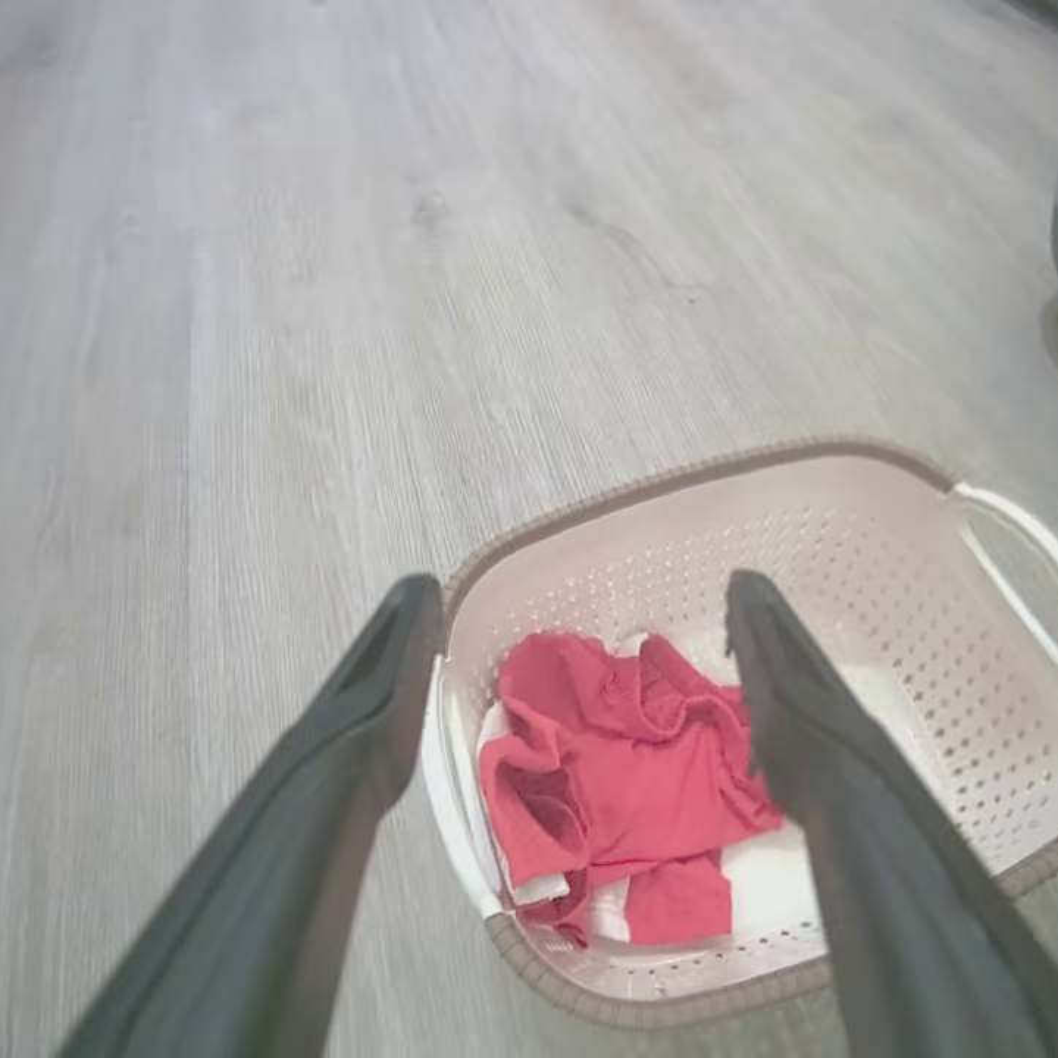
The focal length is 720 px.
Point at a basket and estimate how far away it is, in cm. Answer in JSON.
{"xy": [835, 516], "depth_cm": 43.9}
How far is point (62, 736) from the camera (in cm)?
50.1
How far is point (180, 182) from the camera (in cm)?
91.3
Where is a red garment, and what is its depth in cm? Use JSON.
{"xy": [619, 788], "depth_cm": 42.9}
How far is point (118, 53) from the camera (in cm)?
116.4
